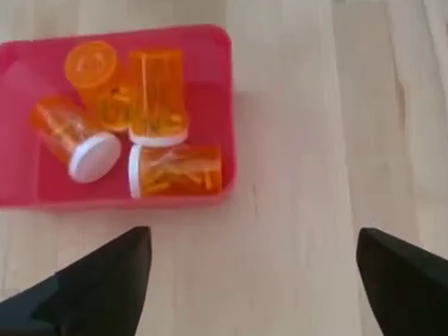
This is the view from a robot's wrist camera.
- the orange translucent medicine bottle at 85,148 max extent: 8 cm
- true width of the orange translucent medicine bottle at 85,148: 4 cm
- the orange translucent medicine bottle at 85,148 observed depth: 28 cm
